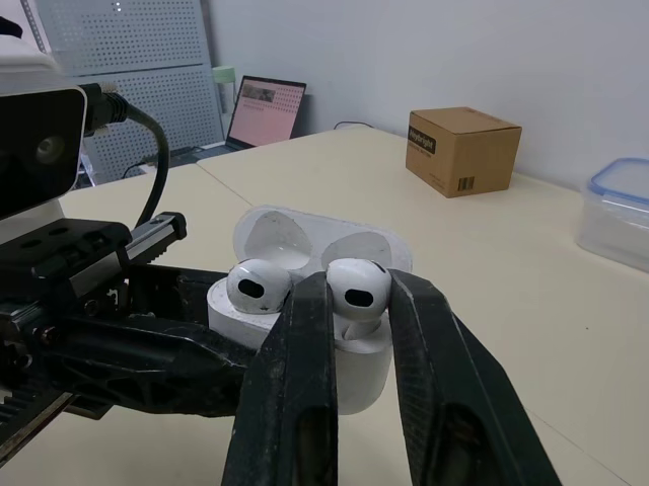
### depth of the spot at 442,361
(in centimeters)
About 7 cm.

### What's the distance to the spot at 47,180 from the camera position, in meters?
The spot at 47,180 sits about 0.13 m away.

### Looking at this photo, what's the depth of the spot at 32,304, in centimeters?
About 11 cm.

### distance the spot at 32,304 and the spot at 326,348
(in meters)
Close to 0.09 m.

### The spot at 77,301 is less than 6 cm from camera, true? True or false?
false

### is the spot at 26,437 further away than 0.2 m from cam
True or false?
false

